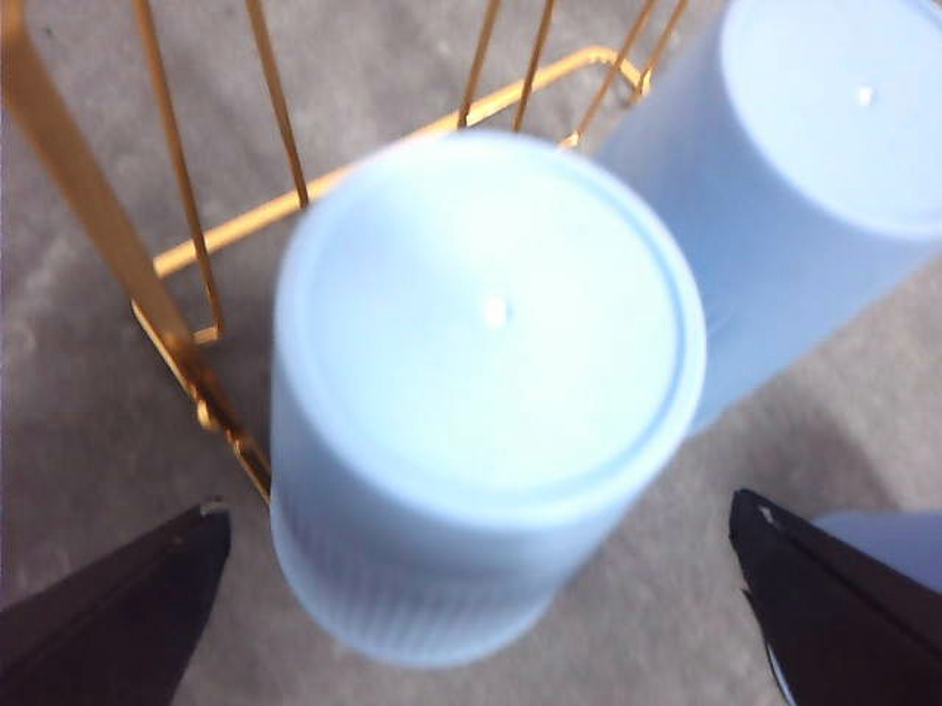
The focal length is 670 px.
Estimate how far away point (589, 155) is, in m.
0.293
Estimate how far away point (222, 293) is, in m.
0.241
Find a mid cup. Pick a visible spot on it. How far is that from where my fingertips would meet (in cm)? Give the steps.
Where the fingertips would meet: at (487, 513), depth ≈ 12.3 cm
Mid cup: at (824, 162), depth ≈ 10.6 cm
Ahead = object depth - fingertip depth = 10.6 - 12.3 = -1.7 cm
Right of the fingertips ≈ 5.3 cm
Down from the fingertips ≈ -6.0 cm
Straight-line distance = √(ahead² + right² + down²) = √((-1.7)² + 5.3² + (-6.0)²) = 8.2 cm
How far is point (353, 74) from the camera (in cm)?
28.6
